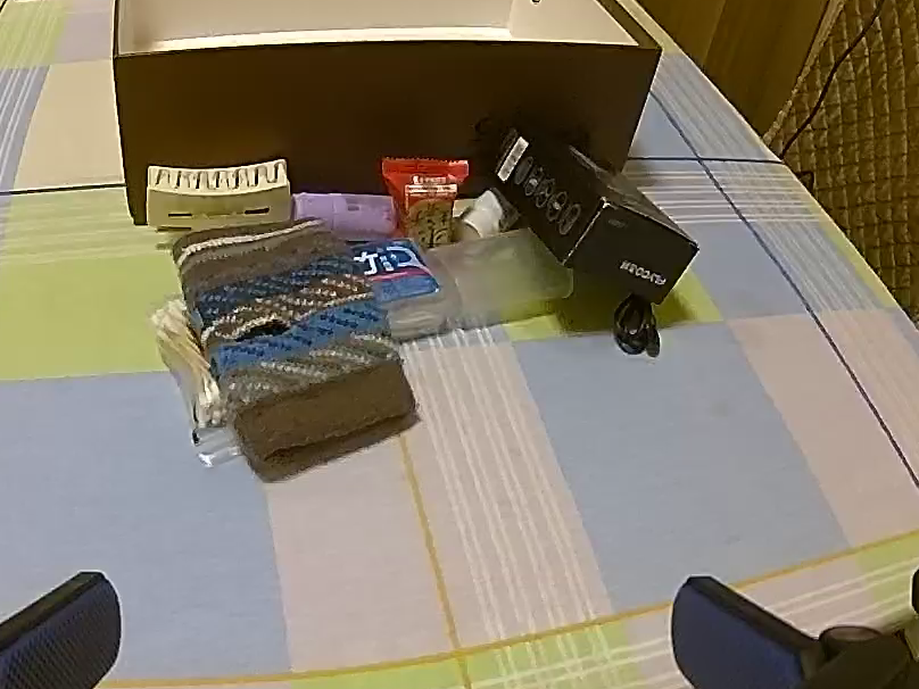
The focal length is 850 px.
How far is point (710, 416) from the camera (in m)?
0.450
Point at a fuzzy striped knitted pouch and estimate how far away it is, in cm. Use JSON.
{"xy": [295, 339], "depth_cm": 40.1}
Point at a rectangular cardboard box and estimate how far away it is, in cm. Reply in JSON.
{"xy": [380, 94], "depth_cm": 48.3}
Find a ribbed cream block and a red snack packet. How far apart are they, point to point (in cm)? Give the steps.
Ribbed cream block: pixel (221, 197), depth ~ 47.5 cm
Red snack packet: pixel (422, 193), depth ~ 47.8 cm
Gap in the image plane ~ 11.6 cm
Depth gap = 47.8 - 47.5 = 0.3 cm
Distance = sqrt(gap in the image plane**2 + depth gap**2) = sqrt(11.6**2 + 0.3**2) = 11.6 cm
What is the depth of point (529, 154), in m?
0.486
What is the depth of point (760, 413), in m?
0.456
